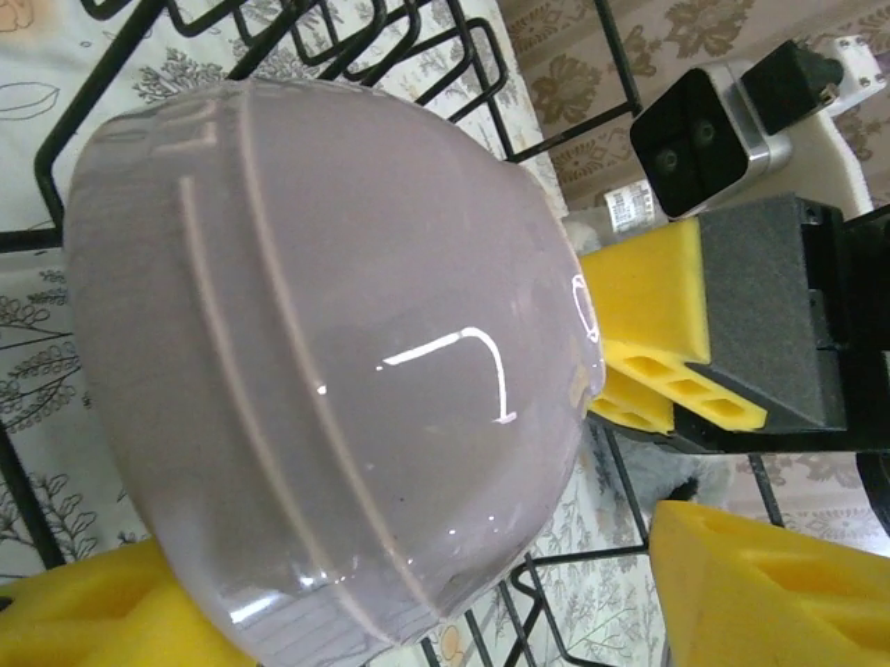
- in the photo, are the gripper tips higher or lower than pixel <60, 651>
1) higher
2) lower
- 1
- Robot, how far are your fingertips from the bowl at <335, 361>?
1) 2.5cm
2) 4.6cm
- 2
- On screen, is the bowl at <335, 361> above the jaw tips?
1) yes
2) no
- 1
